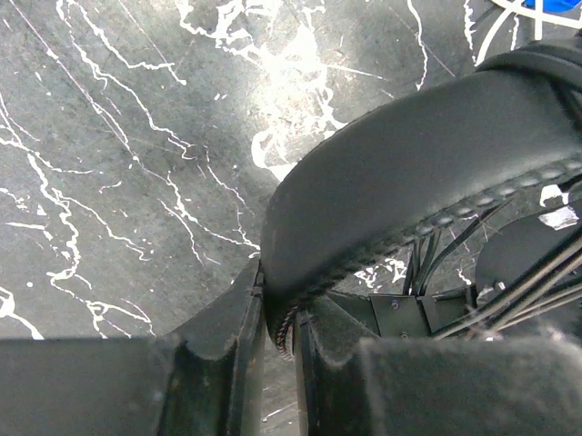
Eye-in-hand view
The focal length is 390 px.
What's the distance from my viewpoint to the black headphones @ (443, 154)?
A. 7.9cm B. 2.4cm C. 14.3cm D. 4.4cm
A
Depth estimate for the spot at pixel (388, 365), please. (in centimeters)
3.2cm.
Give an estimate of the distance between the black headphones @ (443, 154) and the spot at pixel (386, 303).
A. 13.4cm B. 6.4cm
A
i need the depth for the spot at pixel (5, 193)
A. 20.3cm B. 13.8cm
A
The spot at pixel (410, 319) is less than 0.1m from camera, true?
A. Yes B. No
B
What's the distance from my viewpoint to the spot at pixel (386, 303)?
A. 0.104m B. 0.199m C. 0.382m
B
